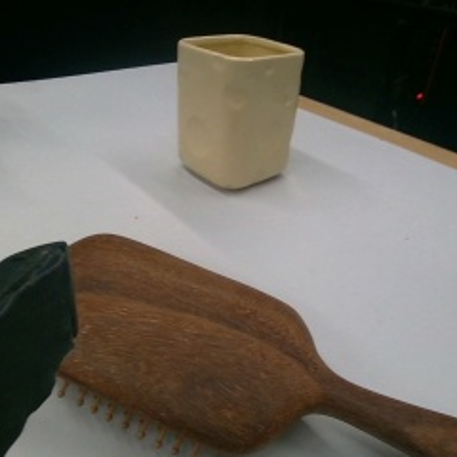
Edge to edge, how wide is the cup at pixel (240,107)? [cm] 10
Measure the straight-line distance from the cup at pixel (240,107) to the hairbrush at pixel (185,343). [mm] 199
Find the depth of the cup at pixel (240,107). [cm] 31
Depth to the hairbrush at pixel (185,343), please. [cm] 16
